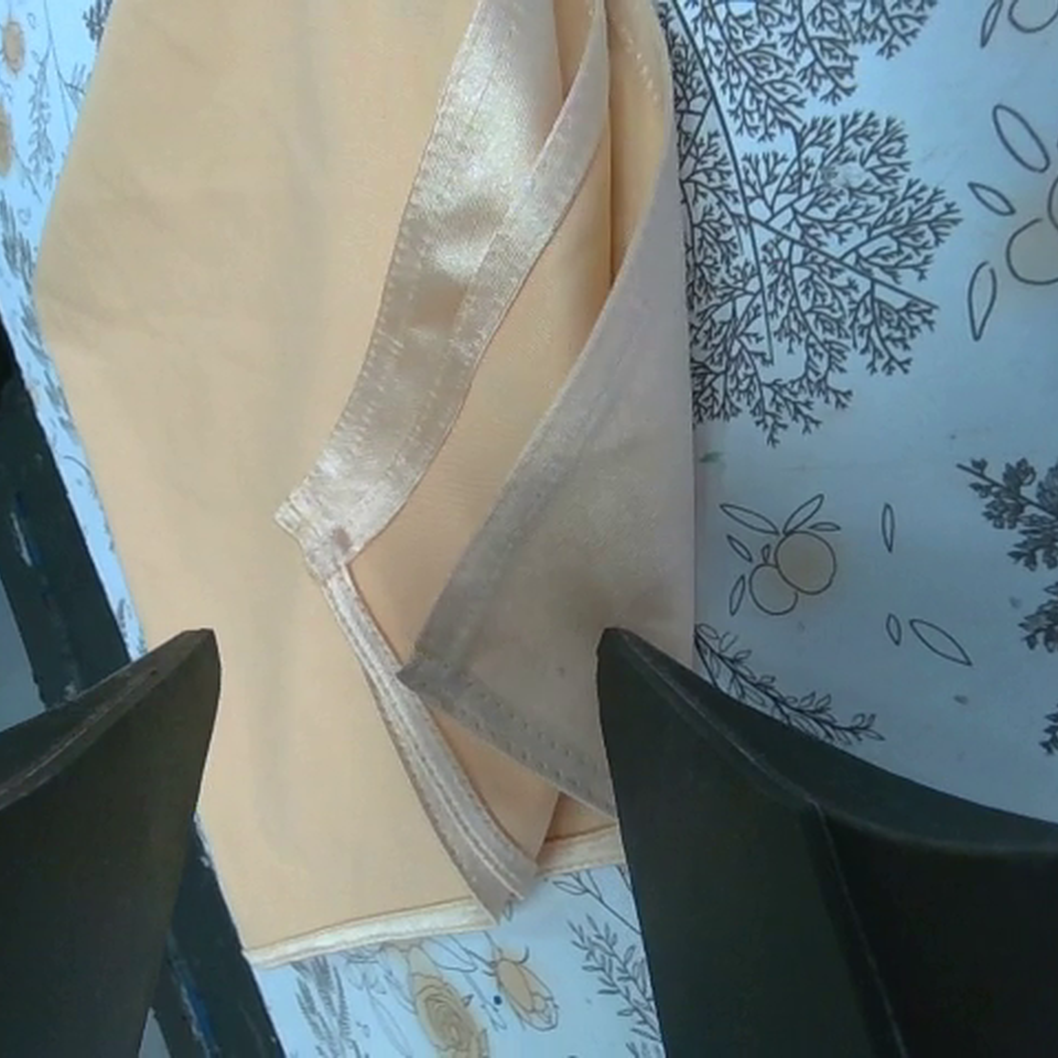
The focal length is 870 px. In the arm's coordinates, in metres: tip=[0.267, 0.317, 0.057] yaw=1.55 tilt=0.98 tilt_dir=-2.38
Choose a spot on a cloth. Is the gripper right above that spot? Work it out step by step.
Cloth: pixel (408, 516)
Spot straight below the gripper: (434, 639)
Gap right in the image ≈ -0.033 m
Gap up in the image ≈ 0.013 m
Image right, in the arm's axes = (cos(yaw), sin(yaw)) = (cos(1.55), sin(1.55)) = (0.021, 1.000)
Image up, in the arm's axes = (-sin(yaw), cos(yaw)) = (-1.000, 0.021)
Move = gap right × image right + gap up × image up = -0.033 × (0.021, 1.000) + 0.013 × (-1.000, 0.021) = (-0.014, -0.033) m
Goal = tip + move = (0.267, 0.317) + (-0.014, -0.033) = (0.253, 0.284) m
Distance to move = √((-0.014)² + (-0.033)²) = 0.036 m
Lined up (within 0.02 m)? 0.036 ≥ 0.02, so no
